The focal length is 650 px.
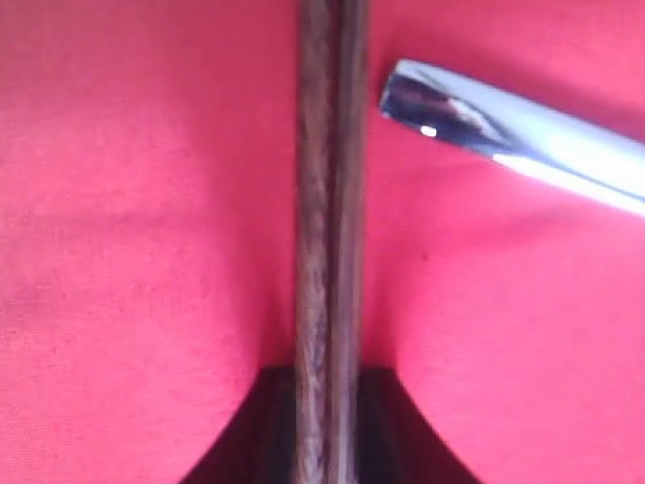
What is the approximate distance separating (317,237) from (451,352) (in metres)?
0.031

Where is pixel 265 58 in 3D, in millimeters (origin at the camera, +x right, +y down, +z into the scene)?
(-9, -28, 99)

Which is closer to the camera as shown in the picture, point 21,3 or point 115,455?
point 21,3

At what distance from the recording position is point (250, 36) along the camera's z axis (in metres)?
0.098

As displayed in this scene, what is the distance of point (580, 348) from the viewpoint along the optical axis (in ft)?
0.364

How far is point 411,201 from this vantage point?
105 millimetres

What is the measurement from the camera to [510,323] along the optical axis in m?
0.110

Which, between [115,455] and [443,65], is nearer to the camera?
[443,65]

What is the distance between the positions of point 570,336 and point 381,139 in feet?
0.152

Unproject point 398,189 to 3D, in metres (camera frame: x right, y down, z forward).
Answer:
(0.012, -0.008, 0.104)

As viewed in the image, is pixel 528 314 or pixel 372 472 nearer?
pixel 372 472

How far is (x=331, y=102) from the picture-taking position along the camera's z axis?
10.0cm

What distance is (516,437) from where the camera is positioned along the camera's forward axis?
116mm

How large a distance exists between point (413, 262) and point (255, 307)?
0.028 meters

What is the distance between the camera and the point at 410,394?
0.103 meters

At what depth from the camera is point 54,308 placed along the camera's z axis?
11.2 cm

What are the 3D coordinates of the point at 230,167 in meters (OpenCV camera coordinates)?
(-0.015, -0.012, 0.104)

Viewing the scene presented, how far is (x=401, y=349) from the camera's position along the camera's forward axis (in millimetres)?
112

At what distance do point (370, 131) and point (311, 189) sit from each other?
13 mm

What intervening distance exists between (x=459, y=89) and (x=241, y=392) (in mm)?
63
